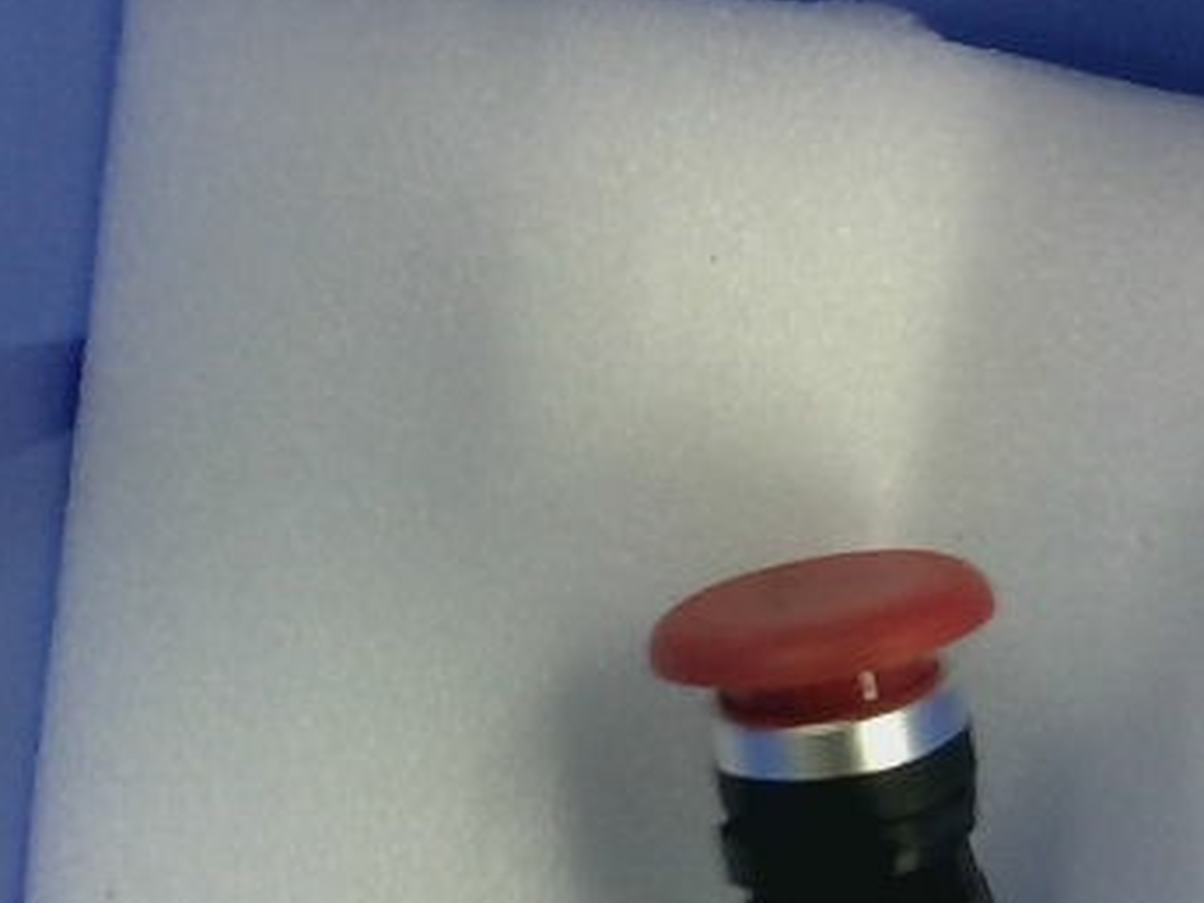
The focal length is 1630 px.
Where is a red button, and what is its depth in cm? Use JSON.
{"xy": [813, 642], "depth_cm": 17.2}
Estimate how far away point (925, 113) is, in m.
0.193
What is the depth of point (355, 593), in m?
0.201
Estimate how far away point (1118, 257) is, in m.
0.198
